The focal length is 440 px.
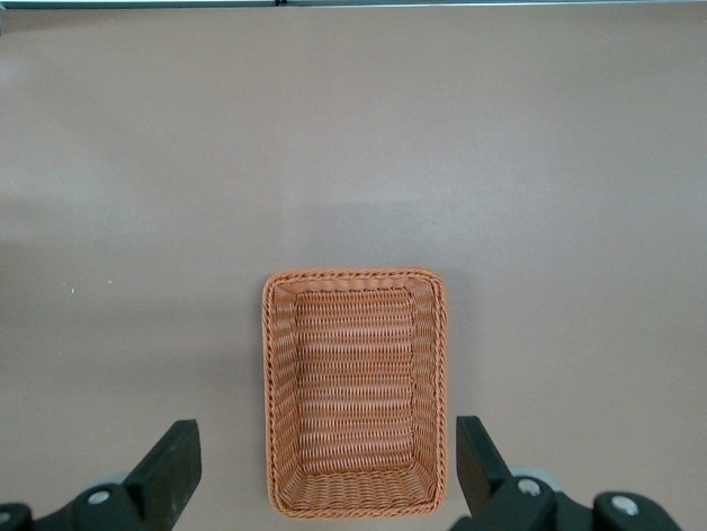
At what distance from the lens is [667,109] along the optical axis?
0.62m

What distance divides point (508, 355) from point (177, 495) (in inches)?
23.02

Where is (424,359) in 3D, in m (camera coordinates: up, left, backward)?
(-0.132, -0.101, -0.614)

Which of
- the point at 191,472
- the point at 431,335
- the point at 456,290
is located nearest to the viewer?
the point at 191,472

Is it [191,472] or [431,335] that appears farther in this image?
[431,335]

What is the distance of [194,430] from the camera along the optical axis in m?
0.15

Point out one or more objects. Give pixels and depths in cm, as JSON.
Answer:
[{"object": "basket", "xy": [355, 275], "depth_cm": 59.6}]

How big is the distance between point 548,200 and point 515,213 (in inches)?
2.08

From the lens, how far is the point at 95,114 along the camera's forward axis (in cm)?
62.9

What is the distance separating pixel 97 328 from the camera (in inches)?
25.23

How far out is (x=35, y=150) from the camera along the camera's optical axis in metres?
0.63

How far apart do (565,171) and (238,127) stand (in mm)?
478

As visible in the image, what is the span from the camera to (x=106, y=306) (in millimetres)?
640

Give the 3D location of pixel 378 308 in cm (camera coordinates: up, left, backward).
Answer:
(-6.2, -3.7, -63.7)

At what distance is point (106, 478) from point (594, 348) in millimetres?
752

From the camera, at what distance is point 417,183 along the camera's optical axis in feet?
2.06

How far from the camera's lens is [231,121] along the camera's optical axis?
0.63 m

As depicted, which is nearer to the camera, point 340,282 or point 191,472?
point 191,472
